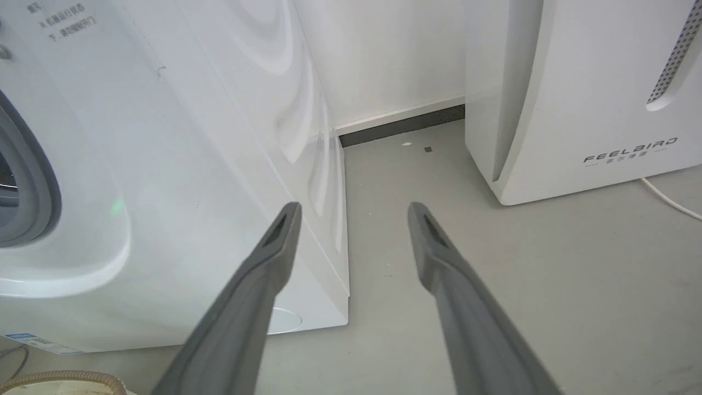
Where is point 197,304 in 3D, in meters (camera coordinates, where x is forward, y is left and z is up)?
(0.346, 0.198, -0.142)

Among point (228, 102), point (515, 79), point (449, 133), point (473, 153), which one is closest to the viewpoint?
point (228, 102)

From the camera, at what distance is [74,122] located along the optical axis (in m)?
0.184

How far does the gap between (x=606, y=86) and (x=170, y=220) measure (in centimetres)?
50.9

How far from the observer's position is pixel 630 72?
0.310 metres

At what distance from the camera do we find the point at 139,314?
366 millimetres

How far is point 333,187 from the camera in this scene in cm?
52.3

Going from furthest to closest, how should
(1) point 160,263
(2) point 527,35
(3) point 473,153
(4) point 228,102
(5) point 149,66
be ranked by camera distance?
1. (3) point 473,153
2. (2) point 527,35
3. (1) point 160,263
4. (4) point 228,102
5. (5) point 149,66

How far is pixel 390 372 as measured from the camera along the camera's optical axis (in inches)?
15.05

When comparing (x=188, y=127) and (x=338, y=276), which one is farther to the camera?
(x=338, y=276)

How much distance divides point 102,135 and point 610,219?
2.203 ft

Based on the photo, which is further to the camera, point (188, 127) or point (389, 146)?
point (389, 146)

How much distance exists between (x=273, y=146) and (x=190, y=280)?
181 mm

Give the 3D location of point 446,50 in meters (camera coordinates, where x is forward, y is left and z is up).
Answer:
(0.620, -0.224, 0.336)

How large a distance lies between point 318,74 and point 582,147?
54.9 centimetres

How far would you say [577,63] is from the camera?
0.992 feet

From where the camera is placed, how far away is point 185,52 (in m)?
0.166

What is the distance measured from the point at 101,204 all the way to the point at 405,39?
2.045 ft

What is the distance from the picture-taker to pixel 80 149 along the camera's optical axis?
7.88 inches

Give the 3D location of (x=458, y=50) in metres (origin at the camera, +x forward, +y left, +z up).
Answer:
(0.619, -0.253, 0.336)

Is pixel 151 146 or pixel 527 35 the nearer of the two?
pixel 151 146

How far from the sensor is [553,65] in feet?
0.996

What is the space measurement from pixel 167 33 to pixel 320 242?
26.7cm
